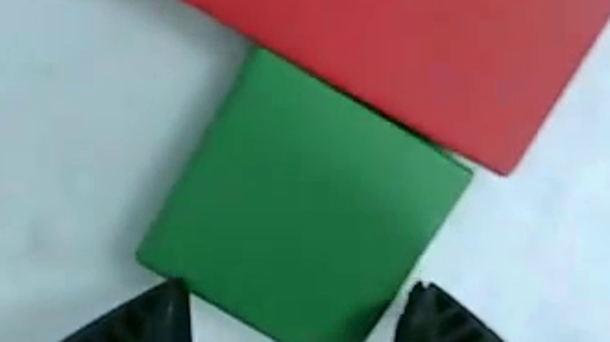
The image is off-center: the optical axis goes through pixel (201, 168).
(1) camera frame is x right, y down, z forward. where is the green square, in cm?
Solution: [1.5, 0.5, 12.5]
